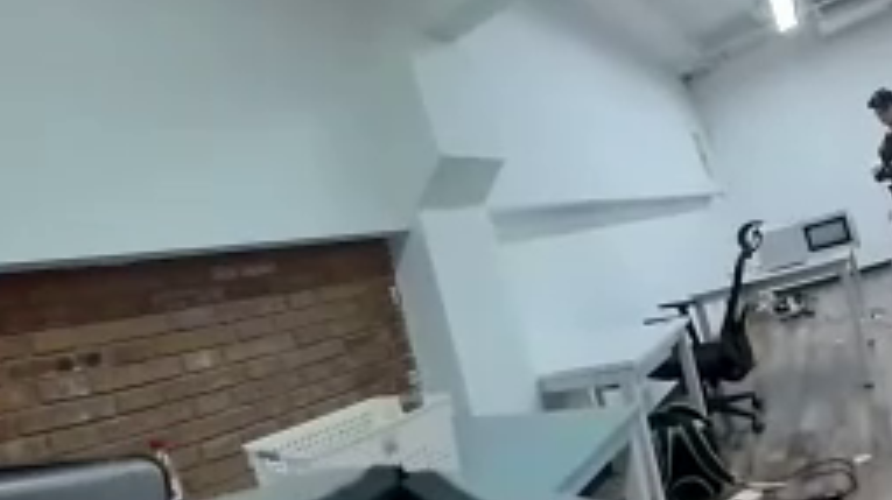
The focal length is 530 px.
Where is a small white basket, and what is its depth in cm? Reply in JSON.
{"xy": [376, 431], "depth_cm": 86.8}
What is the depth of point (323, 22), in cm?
187.5
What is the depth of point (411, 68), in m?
1.815
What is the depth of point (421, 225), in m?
1.824
